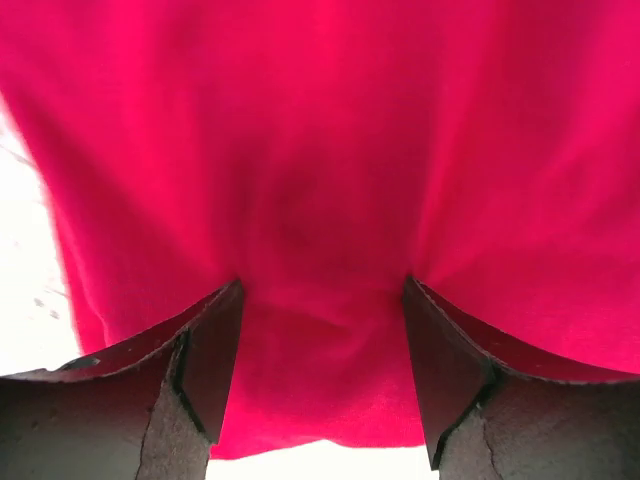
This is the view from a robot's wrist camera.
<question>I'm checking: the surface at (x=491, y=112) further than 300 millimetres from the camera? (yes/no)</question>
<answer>No.</answer>
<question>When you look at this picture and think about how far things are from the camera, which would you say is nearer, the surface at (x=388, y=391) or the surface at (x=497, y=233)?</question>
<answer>The surface at (x=497, y=233).</answer>
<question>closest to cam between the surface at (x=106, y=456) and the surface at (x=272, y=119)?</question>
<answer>The surface at (x=106, y=456).</answer>
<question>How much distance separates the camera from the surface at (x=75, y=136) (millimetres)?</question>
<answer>118 millimetres.</answer>
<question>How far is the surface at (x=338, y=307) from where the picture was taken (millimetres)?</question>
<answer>140 millimetres.</answer>
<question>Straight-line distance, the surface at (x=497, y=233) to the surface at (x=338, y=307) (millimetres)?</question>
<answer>59 millimetres.</answer>
